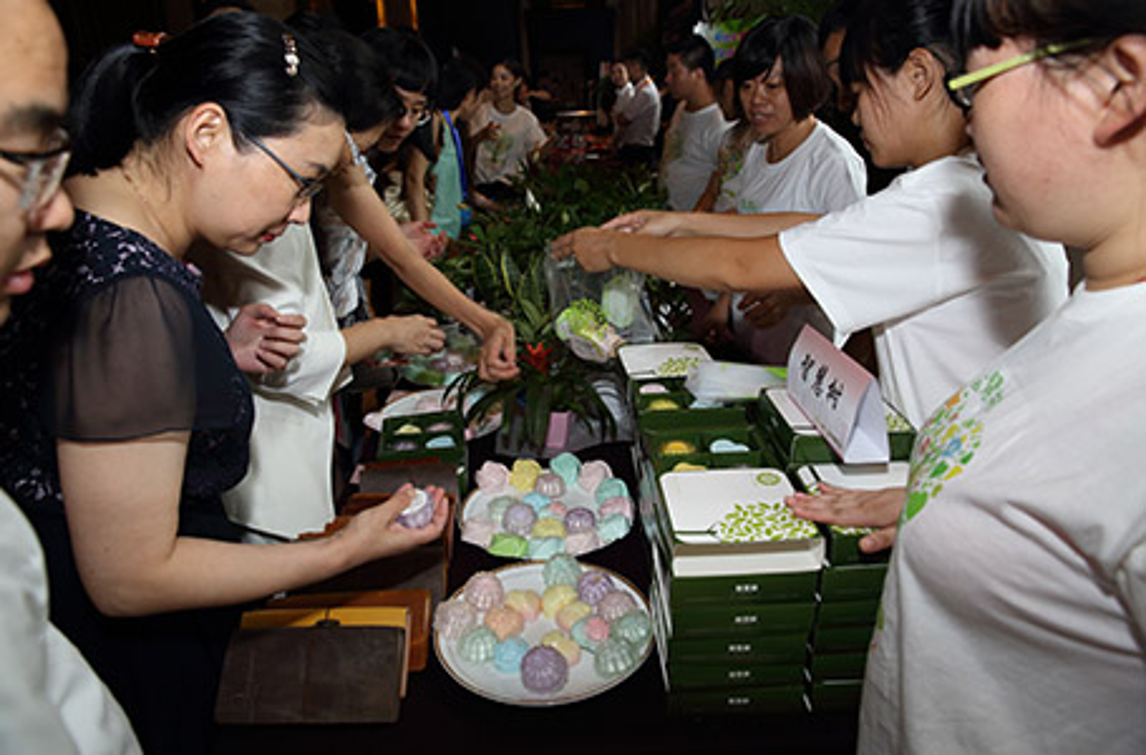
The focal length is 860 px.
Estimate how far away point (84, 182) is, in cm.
93.3
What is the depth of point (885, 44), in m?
1.072
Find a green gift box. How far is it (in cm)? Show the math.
Location: (807, 434)
Edge pixels: (759, 421), (913, 444)
Size in pixels = √((913 - 759)² + (444 - 421)²) = 156 px
Physical size ≈ 19.5 cm
Depth = focal length · physical size / size in pixels = 860 · 19.5 / 156 = 107.5 cm
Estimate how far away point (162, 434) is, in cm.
82.7
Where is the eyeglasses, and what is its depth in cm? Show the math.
Location: (986, 74)
Edge pixels: (948, 91), (1089, 41)
Size in pixels = √((1089 - 948)² + (91 - 41)²) = 150 px
Physical size ≈ 12.4 cm
Depth = focal length · physical size / size in pixels = 860 · 12.4 / 150 = 71.1 cm
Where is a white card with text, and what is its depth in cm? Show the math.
Location: (837, 398)
Edge pixels: (799, 338), (880, 461)
Size in pixels = √((880 - 799)² + (461 - 338)²) = 147 px
Physical size ≈ 17.5 cm
Depth = focal length · physical size / size in pixels = 860 · 17.5 / 147 = 102.4 cm
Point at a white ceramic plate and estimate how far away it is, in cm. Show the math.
Location: (532, 635)
Edge pixels: (449, 673), (651, 617)
Size in pixels = √((651 - 449)² + (673 - 617)²) = 210 px
Physical size ≈ 24.2 cm
Depth = focal length · physical size / size in pixels = 860 · 24.2 / 210 = 99.1 cm
